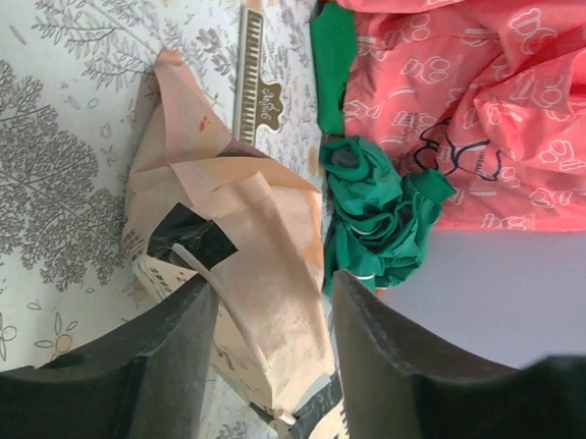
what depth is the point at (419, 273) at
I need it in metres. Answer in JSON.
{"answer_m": 0.804}

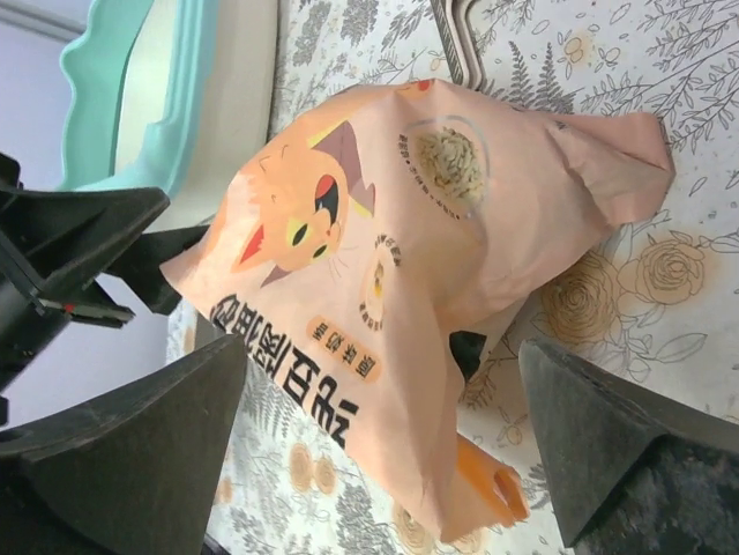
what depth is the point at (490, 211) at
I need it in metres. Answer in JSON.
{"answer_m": 0.209}

